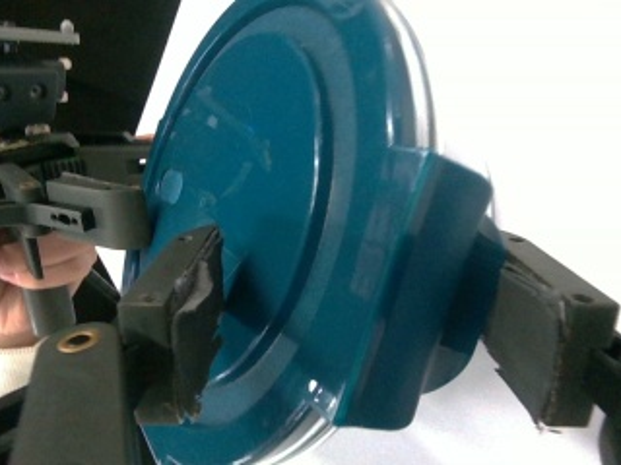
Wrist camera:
> Tell me the distance from the camera to the point at (264,101). Answer in a sentence.
The distance between the lens and the point at (264,101) is 11.3 centimetres.
> Tell me the distance from the camera to the point at (418,179). Answer in a sentence.
The distance between the lens and the point at (418,179) is 6.9 centimetres.
> Tell me the distance from the camera to the point at (299,303). Answer in a sentence.
The distance between the lens and the point at (299,303) is 8.4 centimetres.
